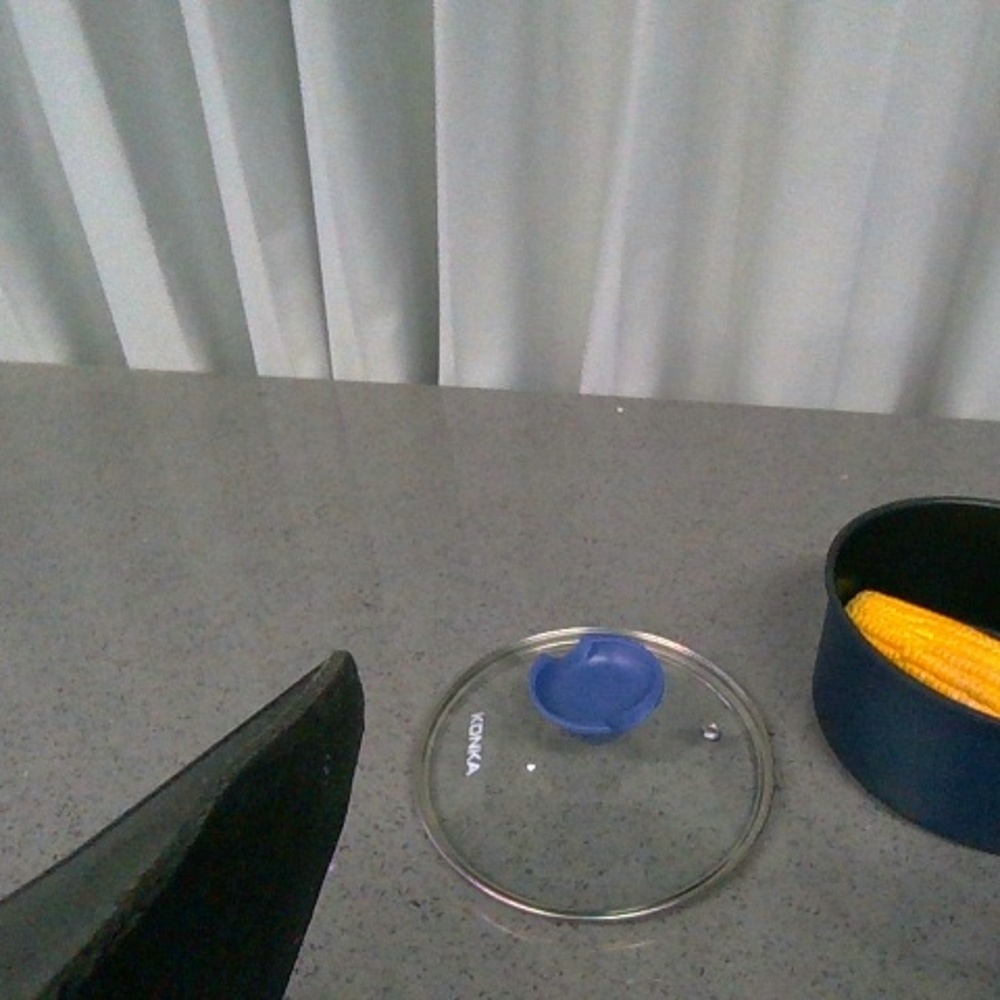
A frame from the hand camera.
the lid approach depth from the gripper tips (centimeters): 19.5
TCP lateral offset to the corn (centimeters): right 15.1
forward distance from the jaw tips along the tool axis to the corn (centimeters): 20.8
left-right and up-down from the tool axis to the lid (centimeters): left 1.5, then down 22.9
